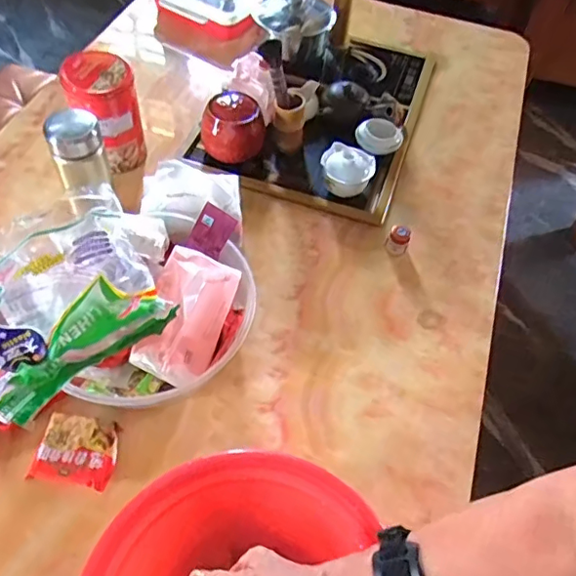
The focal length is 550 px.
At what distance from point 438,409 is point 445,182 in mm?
521

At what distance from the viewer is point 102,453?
2.134 ft

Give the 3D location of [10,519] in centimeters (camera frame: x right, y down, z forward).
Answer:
(-31.7, 26.4, 62.3)

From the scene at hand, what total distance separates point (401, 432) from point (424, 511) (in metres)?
0.10

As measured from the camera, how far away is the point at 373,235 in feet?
3.17

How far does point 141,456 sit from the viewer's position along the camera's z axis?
2.244 ft

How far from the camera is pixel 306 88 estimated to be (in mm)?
1166

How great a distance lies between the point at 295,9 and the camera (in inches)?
48.41

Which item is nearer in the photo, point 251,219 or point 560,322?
point 251,219

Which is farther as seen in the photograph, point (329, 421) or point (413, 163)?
point (413, 163)

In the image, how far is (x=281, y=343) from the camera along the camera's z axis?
787mm

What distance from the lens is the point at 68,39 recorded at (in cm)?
247.1

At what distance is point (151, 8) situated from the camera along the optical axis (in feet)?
4.41

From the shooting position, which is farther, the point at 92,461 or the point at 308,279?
the point at 308,279

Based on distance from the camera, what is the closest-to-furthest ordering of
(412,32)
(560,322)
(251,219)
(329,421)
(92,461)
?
(92,461), (329,421), (251,219), (412,32), (560,322)

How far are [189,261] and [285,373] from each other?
209 millimetres

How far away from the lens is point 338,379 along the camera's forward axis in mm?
760

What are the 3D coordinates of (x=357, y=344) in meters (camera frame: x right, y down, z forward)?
(0.103, 0.083, 0.807)

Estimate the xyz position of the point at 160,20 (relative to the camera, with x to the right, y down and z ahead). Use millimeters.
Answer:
(-318, -669, 1363)

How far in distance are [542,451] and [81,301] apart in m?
1.34

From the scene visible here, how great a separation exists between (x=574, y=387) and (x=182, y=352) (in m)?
1.41

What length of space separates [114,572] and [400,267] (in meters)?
0.61

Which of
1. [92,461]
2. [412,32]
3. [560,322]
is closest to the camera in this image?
[92,461]
